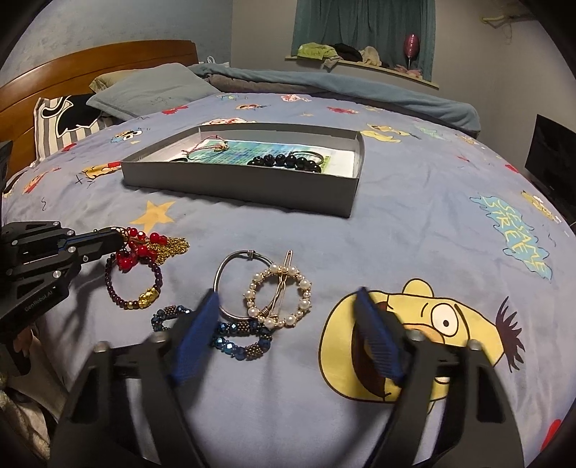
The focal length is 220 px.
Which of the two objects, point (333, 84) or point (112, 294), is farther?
point (333, 84)

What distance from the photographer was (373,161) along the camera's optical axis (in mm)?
296

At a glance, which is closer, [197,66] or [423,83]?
[197,66]

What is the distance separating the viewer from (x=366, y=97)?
0.96m

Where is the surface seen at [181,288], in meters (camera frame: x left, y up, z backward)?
(0.072, -0.036, -0.139)

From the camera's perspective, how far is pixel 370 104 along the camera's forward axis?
0.97 meters

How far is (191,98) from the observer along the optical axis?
882 millimetres

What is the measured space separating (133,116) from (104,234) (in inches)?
32.50

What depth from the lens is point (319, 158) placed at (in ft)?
0.94

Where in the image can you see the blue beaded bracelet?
(241, 337)

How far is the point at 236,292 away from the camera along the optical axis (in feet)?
0.44

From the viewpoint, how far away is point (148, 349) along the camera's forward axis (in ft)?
0.20

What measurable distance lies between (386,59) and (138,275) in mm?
3070

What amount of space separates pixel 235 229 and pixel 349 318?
0.11 m

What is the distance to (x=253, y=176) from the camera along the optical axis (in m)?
0.18

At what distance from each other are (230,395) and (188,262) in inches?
3.87

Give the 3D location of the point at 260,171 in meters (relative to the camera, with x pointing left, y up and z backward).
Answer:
(0.020, 0.052, -0.174)

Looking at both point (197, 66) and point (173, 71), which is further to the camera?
point (197, 66)
